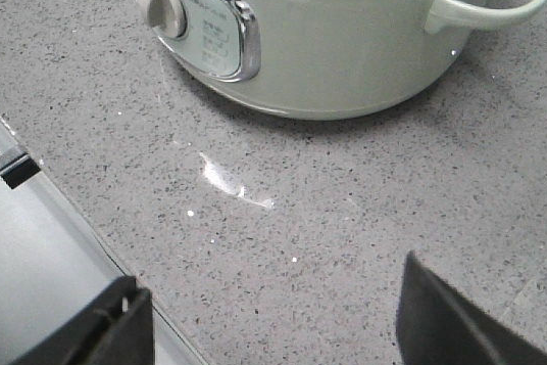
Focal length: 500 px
What lateral and vertical jog brings the TCP onto the line toward the pot at (297, 39)?

14mm to the right, 42mm up

Given the gripper's current pointing direction, how far ahead of the fingertips is the pot at (297, 39)?

184mm

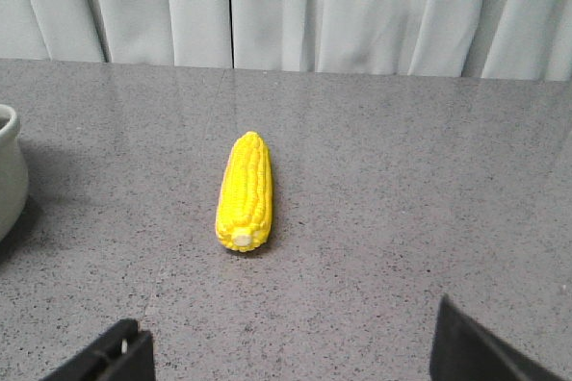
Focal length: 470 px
Given the gripper's current pointing direction, how far ahead of the fingertips is the corn at (244, 206)?

293mm

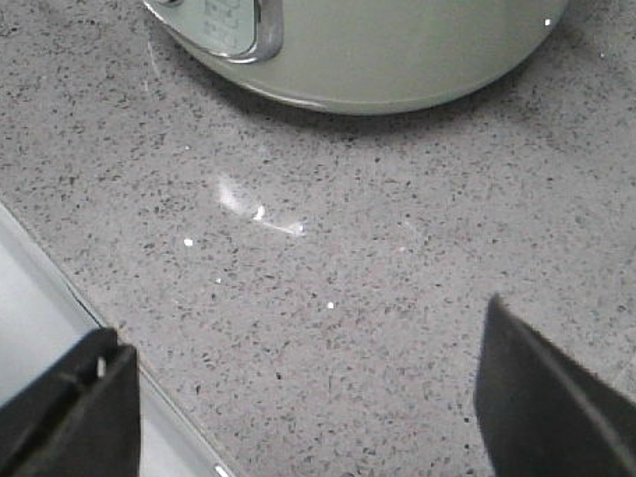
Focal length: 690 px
Given the gripper's current pointing direction, how far ahead of the fingertips is the pot at (328, 2)?

183mm

